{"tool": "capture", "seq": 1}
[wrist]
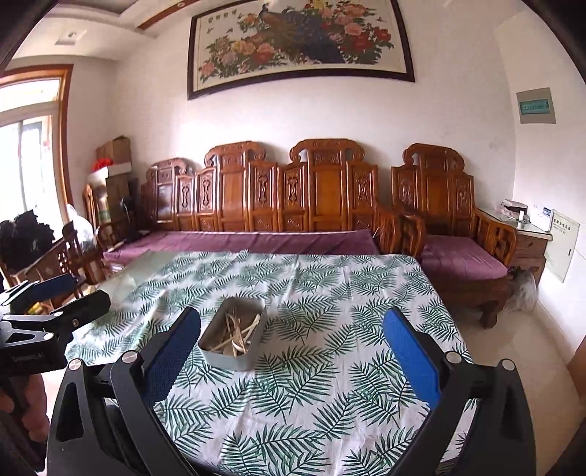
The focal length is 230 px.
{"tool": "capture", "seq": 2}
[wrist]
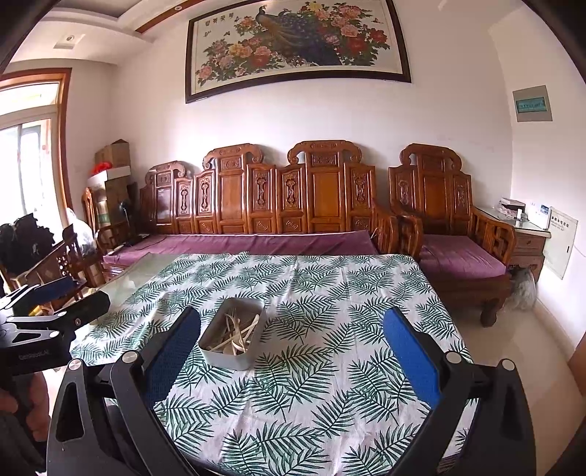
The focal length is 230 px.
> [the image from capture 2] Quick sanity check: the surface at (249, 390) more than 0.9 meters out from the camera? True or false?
False
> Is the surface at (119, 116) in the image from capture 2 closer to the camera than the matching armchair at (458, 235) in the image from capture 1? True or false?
False
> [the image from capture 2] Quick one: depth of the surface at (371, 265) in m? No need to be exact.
0.8 meters
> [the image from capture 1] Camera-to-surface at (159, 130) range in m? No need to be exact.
1.6 meters
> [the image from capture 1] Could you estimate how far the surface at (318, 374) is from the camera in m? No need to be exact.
0.4 meters
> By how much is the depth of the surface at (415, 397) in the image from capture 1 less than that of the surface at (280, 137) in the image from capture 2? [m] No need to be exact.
1.2 meters
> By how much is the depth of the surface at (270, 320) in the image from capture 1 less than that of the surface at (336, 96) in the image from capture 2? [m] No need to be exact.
0.7 meters
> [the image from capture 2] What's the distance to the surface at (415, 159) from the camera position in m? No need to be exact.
1.4 meters
